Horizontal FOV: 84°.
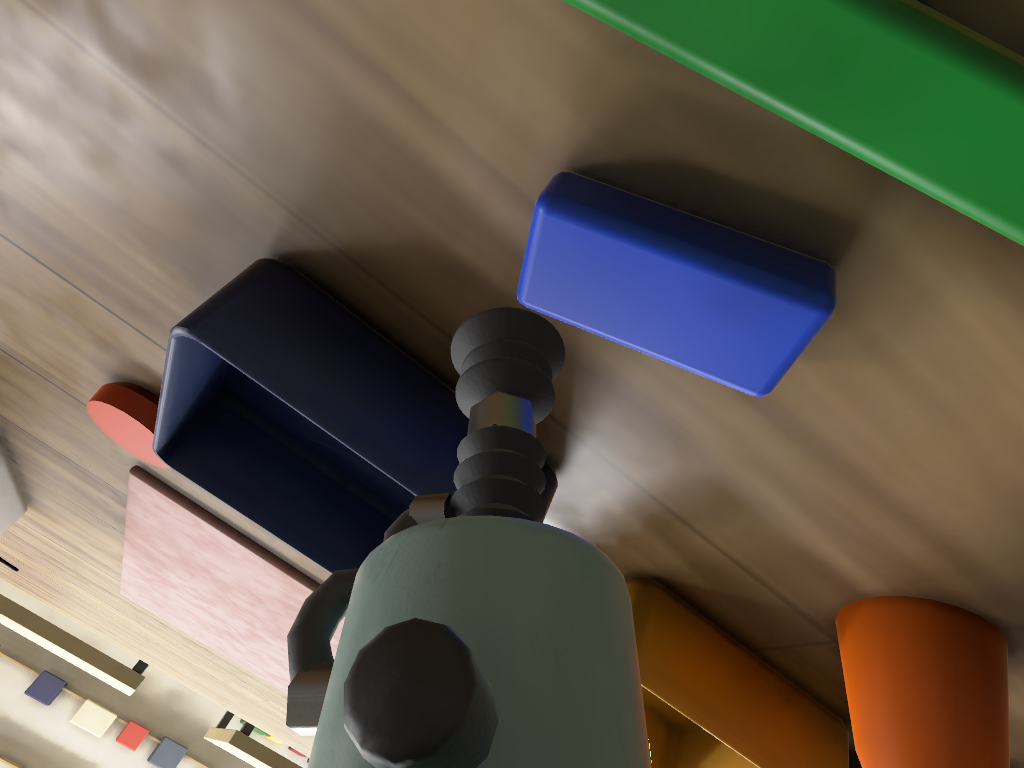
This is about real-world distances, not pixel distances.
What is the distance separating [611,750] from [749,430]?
0.442ft

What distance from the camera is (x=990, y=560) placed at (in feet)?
0.570

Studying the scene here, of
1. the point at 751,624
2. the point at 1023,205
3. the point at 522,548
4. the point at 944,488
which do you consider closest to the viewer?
the point at 522,548

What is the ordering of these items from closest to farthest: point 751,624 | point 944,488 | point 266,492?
point 944,488 < point 751,624 < point 266,492

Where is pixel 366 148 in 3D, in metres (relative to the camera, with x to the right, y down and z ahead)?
(-0.040, -0.065, 0.157)

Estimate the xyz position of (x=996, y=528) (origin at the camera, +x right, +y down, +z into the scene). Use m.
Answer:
(0.140, 0.042, 0.165)

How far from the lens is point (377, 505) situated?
0.299 meters

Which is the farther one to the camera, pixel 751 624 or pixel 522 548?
pixel 751 624

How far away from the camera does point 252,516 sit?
26.6 cm

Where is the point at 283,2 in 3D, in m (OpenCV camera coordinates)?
(-0.055, -0.092, 0.138)

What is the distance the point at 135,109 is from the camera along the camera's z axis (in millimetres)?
180

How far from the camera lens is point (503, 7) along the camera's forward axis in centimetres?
12.1

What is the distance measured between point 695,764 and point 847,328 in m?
0.304

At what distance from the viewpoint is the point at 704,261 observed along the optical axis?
0.406 feet

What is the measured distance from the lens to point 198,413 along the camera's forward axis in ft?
0.882

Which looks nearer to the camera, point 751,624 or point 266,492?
point 751,624

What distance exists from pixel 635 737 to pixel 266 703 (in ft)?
4.282

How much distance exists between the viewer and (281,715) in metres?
1.161

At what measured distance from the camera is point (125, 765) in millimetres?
4285

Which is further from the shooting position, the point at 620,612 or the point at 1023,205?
the point at 1023,205

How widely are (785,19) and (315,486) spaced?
10.46 inches

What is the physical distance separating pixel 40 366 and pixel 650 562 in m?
0.383

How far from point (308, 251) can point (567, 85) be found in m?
0.108
